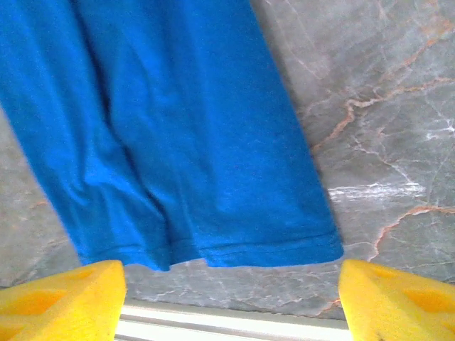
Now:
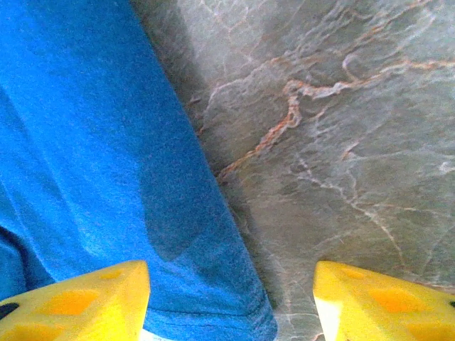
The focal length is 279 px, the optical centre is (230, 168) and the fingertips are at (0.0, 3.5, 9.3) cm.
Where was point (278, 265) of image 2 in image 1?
[343, 206]
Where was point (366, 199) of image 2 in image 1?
[391, 157]
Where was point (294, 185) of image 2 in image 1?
[352, 154]
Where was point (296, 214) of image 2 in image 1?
[354, 170]
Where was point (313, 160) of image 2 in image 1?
[362, 139]
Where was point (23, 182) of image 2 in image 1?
[188, 165]
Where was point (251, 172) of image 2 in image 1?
[328, 148]
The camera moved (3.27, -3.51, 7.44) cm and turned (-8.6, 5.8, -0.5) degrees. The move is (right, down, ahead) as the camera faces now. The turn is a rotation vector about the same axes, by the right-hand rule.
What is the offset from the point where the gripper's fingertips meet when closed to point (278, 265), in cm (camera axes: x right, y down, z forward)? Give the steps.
Match in image 1: (343, 206)
Lens distortion: small
With the camera's turn undone = (343, 206) rotated by (8.6, -5.8, 0.5) degrees = (310, 164)
Parallax in y = 164 - 265 = -101 px
Pixels from centre = 164 - 168 = -4 px
Depth = (focal length * move down - pixels from centre * move ahead) / parallax = (279 * (-3.51) - (-4) * 7.44) / (-101) = (-979.29 - (-29.76)) / (-101) = -949.53 / (-101) = 9.4 cm
Right of the camera = (x - centre x) * depth / focal length = (278 - 230) * 9.4 / 279 = 1.6 cm
Down from the camera = (y - centre y) * depth / focal length = (265 - 168) * 9.4 / 279 = 3.3 cm
Offset = (right, down, depth) - fingertips = (1.6, 3.3, 9.4) - (0.0, 3.5, 9.3) = (1.6, -0.2, 0.1) cm
Between the fingers? yes
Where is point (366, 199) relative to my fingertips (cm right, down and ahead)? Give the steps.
Match in image 1: (391, 157)
Lens distortion: small
With the camera's turn undone = (391, 157) rotated by (8.6, -5.8, 0.5) degrees = (358, 117)
Parallax in y = 117 - 199 = -82 px
Pixels from centre = 117 - 168 = -51 px
Depth = (focal length * move down - pixels from centre * move ahead) / parallax = (279 * (-3.51) - (-51) * 7.44) / (-82) = (-979.29 - (-379.44)) / (-82) = -599.85 / (-82) = 7.3 cm
Right of the camera = (x - centre x) * depth / focal length = (366 - 230) * 7.3 / 279 = 3.6 cm
Down from the camera = (y - centre y) * depth / focal length = (199 - 168) * 7.3 / 279 = 0.8 cm
Offset = (right, down, depth) - fingertips = (3.6, 0.8, 7.3) - (0.0, 3.5, 9.3) = (3.6, -2.7, -2.0) cm
Between the fingers? no
